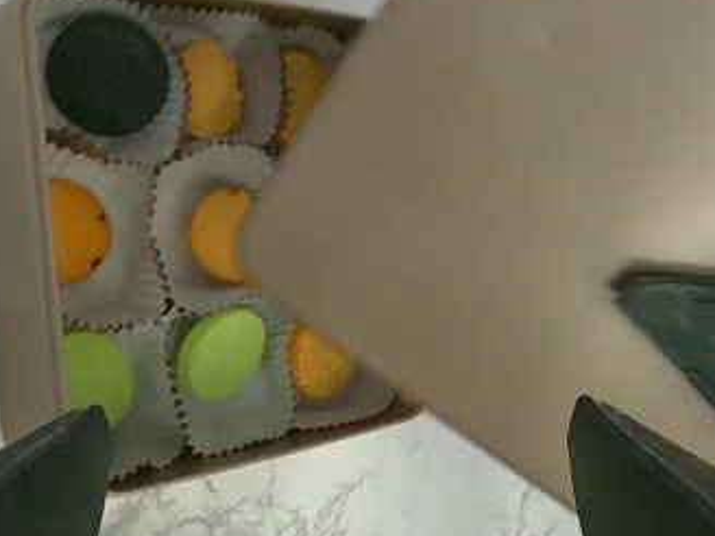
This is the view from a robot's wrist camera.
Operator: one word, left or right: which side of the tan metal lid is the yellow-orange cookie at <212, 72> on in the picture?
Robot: Left.
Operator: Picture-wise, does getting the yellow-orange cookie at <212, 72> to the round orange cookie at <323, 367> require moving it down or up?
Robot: Down.
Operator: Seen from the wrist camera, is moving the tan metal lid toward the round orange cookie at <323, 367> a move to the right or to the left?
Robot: Left.
